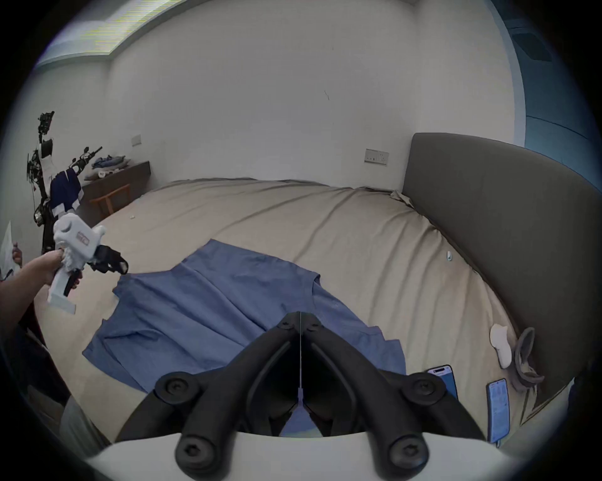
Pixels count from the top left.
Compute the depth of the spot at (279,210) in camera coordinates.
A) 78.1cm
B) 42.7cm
A)

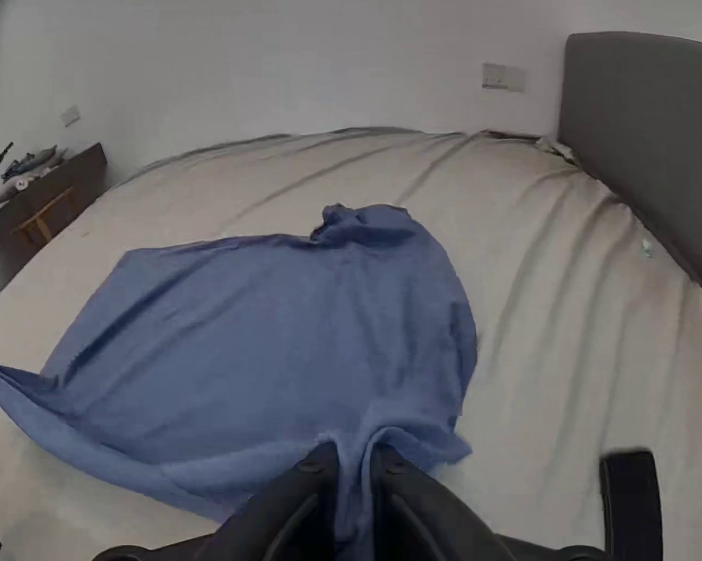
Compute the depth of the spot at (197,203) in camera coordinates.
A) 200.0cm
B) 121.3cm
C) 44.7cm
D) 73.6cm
D)

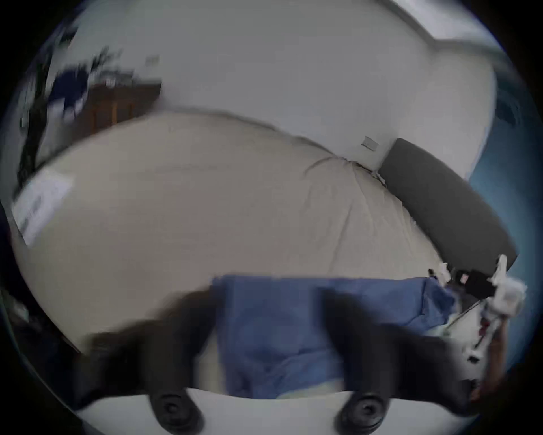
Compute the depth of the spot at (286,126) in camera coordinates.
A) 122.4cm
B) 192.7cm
A)

